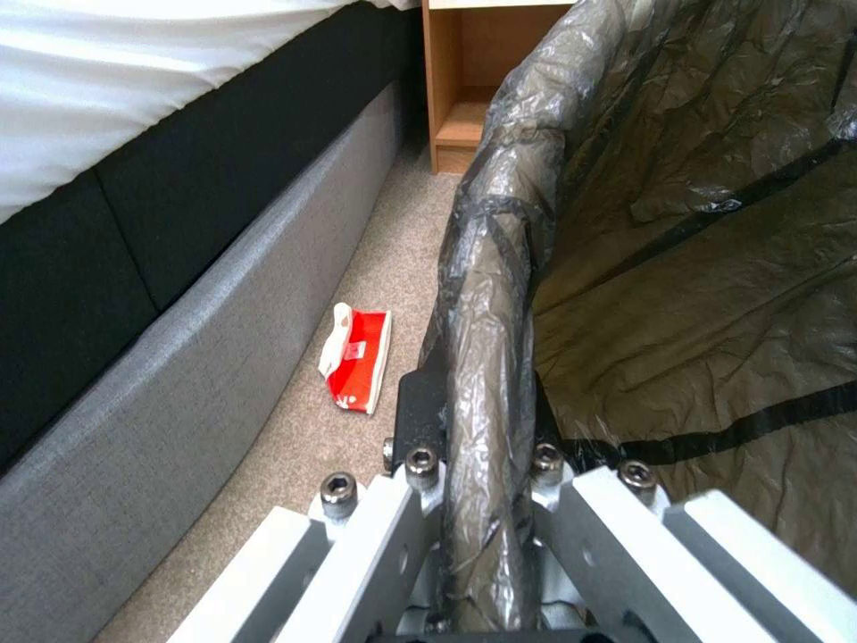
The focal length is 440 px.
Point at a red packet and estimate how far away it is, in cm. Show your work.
Location: (353, 363)
Edge pixels: (343, 407), (363, 312)
Size in pixels = √((363 − 343)² + (407 − 312)²) = 97 px
True size ≈ 14.0 cm
Distance = focal length × true size / size in pixels = 440 × 14.0 / 97 = 63.5 cm
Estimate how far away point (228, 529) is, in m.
0.523
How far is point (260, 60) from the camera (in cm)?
53.2
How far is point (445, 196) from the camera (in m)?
0.971
